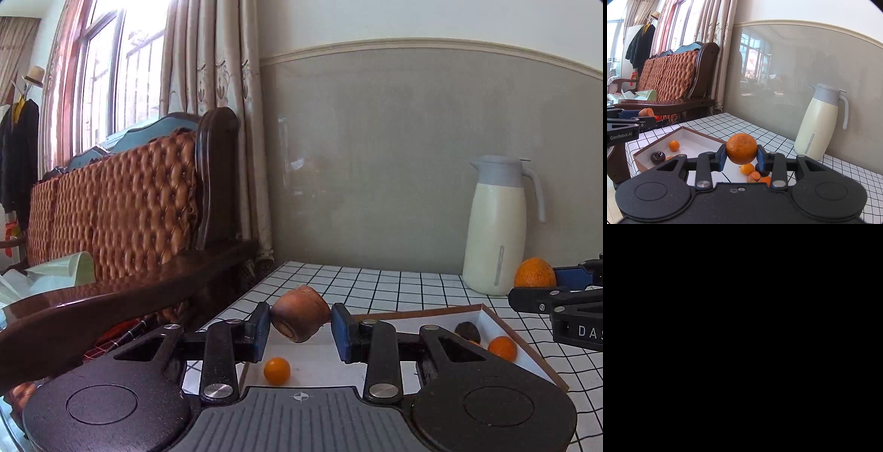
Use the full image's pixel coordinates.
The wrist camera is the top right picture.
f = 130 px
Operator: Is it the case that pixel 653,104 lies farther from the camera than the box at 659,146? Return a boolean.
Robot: true
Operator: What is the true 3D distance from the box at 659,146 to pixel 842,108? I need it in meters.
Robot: around 0.681 meters
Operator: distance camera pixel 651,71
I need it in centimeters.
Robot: around 114.6 centimeters
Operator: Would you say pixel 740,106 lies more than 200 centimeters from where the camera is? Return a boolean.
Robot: false
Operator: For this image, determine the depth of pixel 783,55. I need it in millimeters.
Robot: around 539 millimeters
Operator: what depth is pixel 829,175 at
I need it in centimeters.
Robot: around 5.5 centimeters
